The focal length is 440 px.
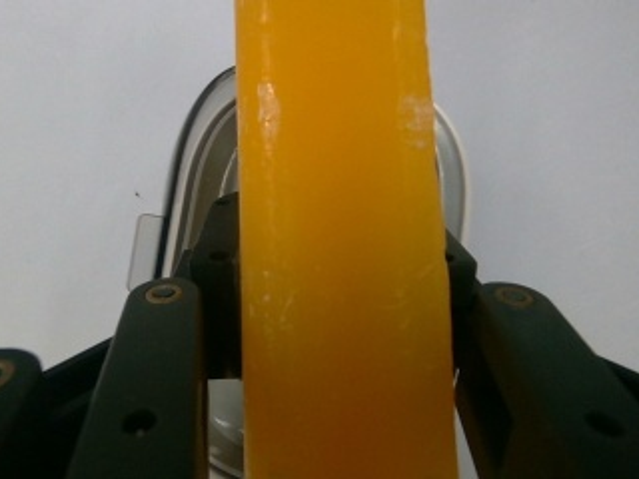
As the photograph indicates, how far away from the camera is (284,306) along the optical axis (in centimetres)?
6.9

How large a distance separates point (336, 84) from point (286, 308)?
0.122 ft

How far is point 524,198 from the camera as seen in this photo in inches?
7.21

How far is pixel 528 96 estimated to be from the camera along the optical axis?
0.188 m

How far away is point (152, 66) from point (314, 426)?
0.551ft

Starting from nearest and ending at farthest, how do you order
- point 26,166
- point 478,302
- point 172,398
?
point 172,398, point 478,302, point 26,166

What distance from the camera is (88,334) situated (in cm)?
16.6

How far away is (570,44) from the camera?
192mm

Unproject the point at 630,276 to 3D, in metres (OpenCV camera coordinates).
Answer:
(0.124, 0.015, 0.183)

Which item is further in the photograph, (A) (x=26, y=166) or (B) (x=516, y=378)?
(A) (x=26, y=166)

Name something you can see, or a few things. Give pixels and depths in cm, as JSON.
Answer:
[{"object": "orange block", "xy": [340, 248], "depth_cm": 7.0}]

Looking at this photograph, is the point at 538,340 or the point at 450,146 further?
the point at 450,146

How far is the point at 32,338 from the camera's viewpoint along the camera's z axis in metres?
0.164

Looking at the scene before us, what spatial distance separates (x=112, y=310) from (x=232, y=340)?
4.27 inches

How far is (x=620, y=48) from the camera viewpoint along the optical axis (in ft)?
0.634

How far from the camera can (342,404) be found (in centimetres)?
6.9

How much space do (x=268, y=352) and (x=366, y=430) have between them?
0.065ft

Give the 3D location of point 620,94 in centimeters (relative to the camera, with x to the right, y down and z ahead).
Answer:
(12.6, -6.1, 19.1)
